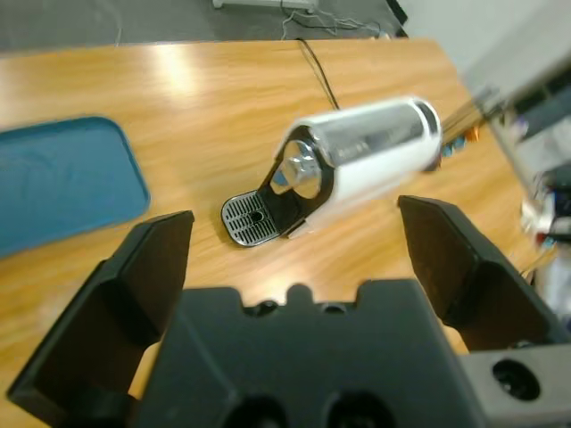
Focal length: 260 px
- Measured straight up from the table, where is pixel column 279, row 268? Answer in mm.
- It's 0 millimeters up.
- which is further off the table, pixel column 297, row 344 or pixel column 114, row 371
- It's pixel column 297, row 344.
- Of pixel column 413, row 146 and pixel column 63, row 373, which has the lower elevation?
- Pixel column 413, row 146 is lower.
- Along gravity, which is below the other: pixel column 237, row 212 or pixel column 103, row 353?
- It's pixel column 237, row 212.
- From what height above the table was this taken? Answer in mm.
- The camera is at 408 millimeters.
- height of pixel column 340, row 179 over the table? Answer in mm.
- Its height is 207 millimeters.
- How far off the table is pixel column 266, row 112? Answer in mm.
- Its height is 0 millimeters.
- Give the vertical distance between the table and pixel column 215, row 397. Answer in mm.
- Its height is 361 millimeters.
